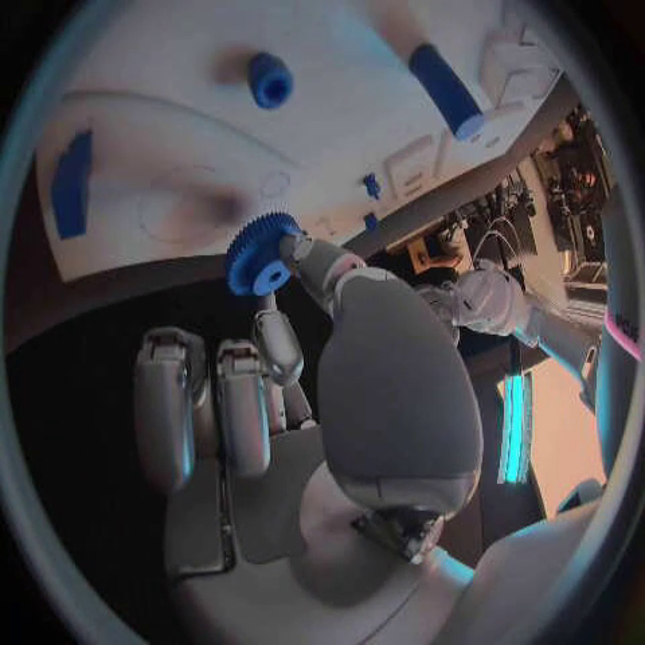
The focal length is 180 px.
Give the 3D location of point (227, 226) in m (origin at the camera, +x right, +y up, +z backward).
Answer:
(-0.079, 0.067, -0.140)

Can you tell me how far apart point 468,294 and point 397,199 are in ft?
0.558

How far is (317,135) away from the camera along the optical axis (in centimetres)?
9.0

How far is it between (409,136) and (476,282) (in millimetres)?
226

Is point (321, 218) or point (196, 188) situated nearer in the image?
point (196, 188)

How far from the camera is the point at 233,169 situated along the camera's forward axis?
0.291 ft

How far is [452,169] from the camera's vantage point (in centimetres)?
18.8

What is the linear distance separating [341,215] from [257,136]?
0.598 ft

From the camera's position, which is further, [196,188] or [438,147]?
[438,147]

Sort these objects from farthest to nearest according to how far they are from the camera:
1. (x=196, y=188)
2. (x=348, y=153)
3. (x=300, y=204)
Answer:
(x=300, y=204)
(x=348, y=153)
(x=196, y=188)

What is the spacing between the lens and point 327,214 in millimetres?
215

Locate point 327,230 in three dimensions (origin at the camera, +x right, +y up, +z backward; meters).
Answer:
(0.015, 0.115, -0.270)

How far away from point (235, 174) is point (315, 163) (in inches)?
2.30

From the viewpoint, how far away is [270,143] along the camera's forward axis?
0.083 metres

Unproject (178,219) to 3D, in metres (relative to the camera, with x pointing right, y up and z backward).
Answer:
(-0.098, 0.058, -0.098)

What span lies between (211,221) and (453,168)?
312 millimetres

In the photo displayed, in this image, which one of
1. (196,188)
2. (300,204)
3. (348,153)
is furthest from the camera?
(300,204)

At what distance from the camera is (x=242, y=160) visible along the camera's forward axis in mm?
86

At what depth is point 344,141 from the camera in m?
0.104

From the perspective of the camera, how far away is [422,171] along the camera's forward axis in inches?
6.94

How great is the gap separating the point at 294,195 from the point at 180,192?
96 mm

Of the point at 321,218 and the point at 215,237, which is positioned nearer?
the point at 215,237

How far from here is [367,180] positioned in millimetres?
166
